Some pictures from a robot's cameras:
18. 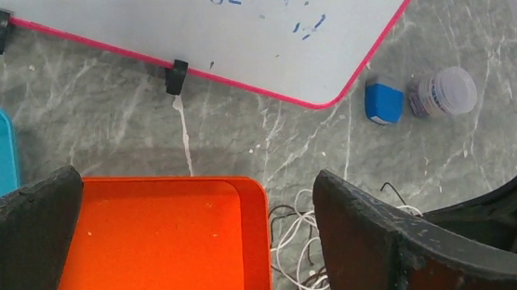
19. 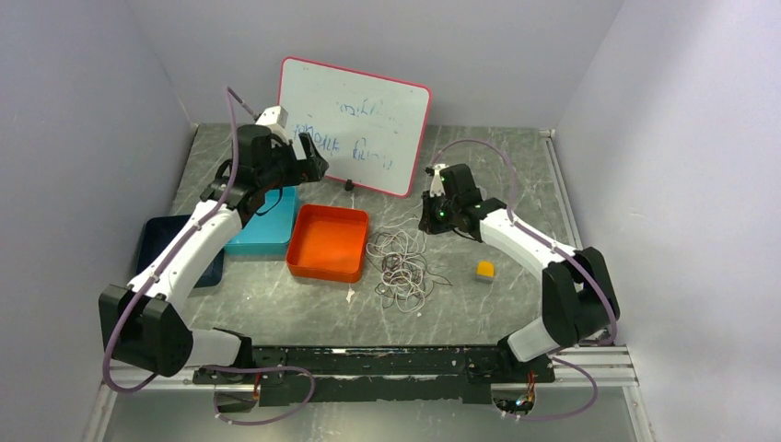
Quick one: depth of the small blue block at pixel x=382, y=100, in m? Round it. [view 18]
0.48 metres
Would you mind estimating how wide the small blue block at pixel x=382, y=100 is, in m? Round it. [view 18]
0.05 metres
